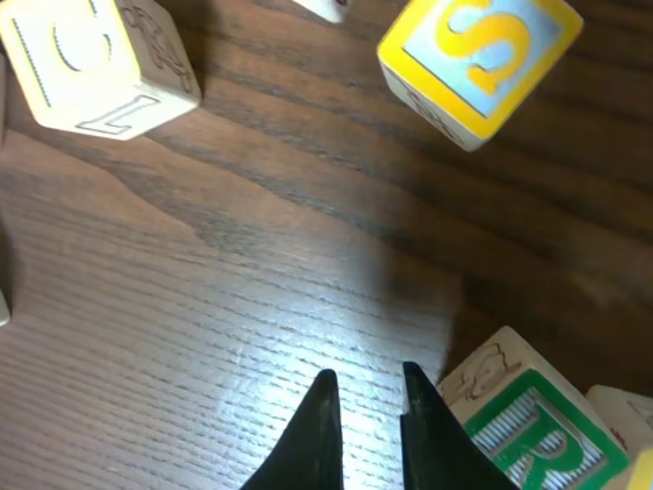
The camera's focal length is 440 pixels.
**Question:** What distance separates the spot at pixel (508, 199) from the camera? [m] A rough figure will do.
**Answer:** 0.12 m.

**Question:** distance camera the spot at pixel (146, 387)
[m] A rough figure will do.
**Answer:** 0.15 m.

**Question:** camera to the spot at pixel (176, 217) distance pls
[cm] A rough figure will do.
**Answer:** 14 cm.

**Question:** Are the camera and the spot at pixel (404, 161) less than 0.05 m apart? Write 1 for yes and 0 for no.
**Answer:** 0

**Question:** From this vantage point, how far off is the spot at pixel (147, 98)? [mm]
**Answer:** 113 mm.

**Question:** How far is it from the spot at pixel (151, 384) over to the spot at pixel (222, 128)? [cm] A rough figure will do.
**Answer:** 8 cm.

